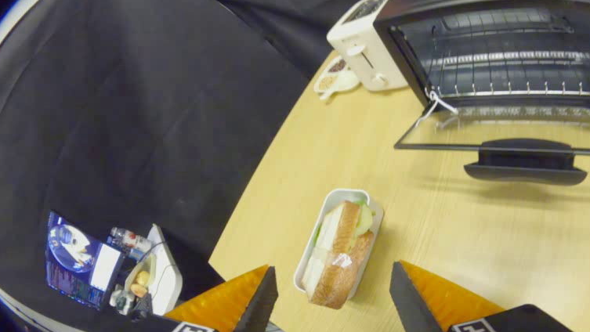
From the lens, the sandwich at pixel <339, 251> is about 19.1 centimetres away.
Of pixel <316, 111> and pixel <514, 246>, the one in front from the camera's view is pixel <514, 246>.
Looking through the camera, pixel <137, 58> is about 70.2 centimetres away.
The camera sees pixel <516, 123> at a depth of 23.5 centimetres.
